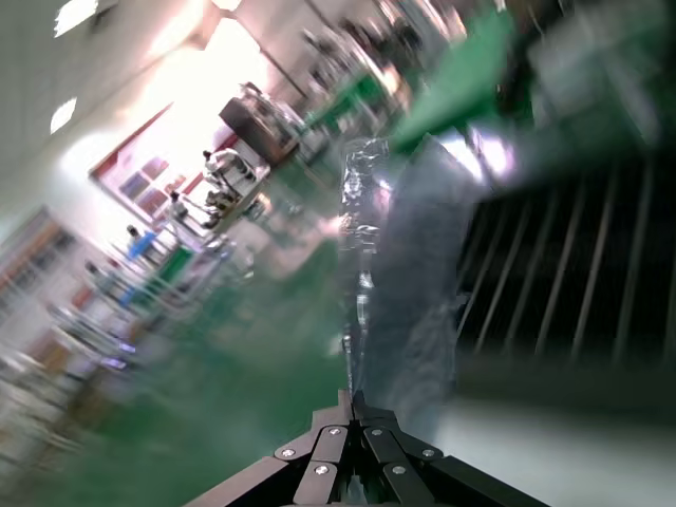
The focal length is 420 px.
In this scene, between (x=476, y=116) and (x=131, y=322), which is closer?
(x=476, y=116)

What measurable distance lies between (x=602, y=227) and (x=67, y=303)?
7.00m

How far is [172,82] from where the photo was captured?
719.1 cm

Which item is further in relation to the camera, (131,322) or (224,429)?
(131,322)

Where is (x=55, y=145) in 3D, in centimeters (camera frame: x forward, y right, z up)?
(633.4, -432.2, 164.3)

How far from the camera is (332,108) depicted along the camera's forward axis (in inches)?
228.71

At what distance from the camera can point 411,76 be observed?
220.22 inches

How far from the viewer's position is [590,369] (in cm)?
40.4

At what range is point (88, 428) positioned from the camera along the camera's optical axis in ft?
16.90

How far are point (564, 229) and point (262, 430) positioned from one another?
2332 mm

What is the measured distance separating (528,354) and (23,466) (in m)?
6.82

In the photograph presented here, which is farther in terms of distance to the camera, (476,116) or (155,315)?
(155,315)

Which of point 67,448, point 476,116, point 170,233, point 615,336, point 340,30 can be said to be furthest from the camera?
point 170,233

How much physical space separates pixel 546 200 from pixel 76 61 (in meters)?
6.46

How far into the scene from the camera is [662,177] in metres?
0.50

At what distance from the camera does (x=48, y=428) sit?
5378mm

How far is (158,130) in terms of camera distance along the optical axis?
23.219ft

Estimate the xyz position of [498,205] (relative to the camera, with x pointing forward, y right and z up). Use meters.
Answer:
(0.670, 0.264, 0.075)

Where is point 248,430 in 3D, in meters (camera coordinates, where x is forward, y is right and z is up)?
(2.575, -0.540, -1.116)

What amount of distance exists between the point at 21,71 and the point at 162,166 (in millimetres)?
2551

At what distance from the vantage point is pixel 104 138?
21.931ft

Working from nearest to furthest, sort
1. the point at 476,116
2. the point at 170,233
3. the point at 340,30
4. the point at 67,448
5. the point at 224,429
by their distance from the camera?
the point at 476,116
the point at 224,429
the point at 67,448
the point at 340,30
the point at 170,233

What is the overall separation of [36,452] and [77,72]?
501.9cm
